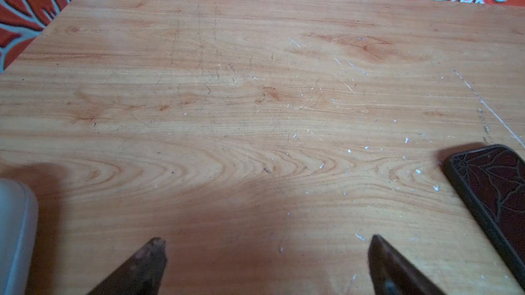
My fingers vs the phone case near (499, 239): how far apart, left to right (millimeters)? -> 180 mm to the right
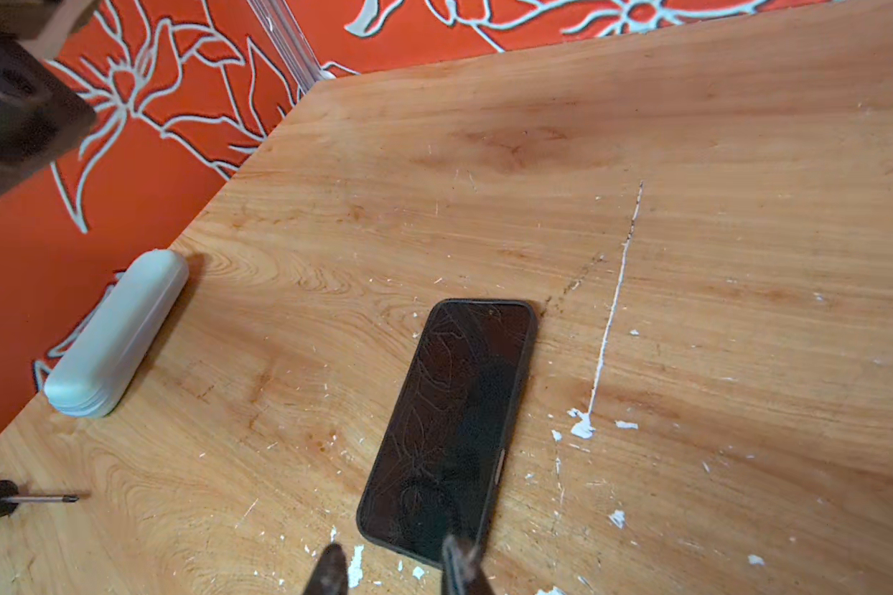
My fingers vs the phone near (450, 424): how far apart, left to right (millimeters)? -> 29 mm to the right
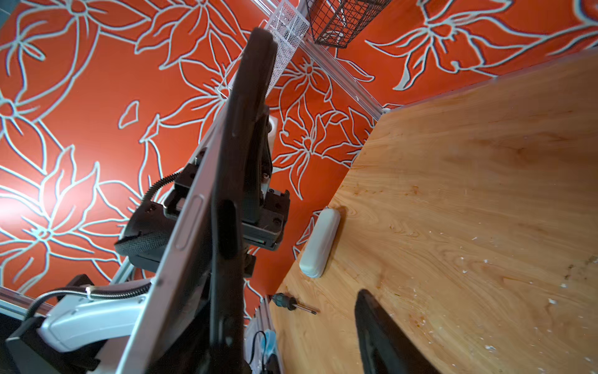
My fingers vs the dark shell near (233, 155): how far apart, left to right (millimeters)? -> 23 mm to the left
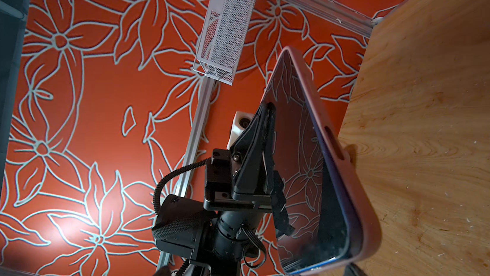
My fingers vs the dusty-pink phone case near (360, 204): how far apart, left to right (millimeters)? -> 44 mm to the right
